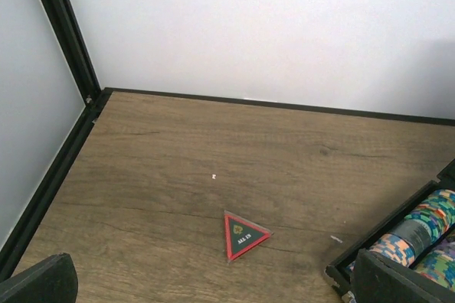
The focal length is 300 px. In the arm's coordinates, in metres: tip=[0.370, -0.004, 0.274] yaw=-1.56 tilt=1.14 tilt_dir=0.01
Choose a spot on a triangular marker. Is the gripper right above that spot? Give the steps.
Triangular marker: pixel (244, 235)
Where the gripper would land: below the picture
Offset right in the picture ≈ 0.039 m
Offset up in the picture ≈ 0.139 m
Picture right, in the arm's axes = (cos(yaw), sin(yaw)) = (cos(-1.56), sin(-1.56)) = (0.011, -1.000)
Picture up, in the arm's axes = (-sin(yaw), cos(yaw)) = (1.000, 0.011)
Move = offset right × picture right + offset up × picture up = 0.039 × (0.011, -1.000) + 0.139 × (1.000, 0.011) = (0.139, -0.037) m
Goal = tip + move = (0.370, -0.004) + (0.139, -0.037) = (0.509, -0.041) m
Distance to move = √(0.139² + (-0.037)²) = 0.144 m
Lined up (within 0.02 m)? 0.144 ≥ 0.02, so no
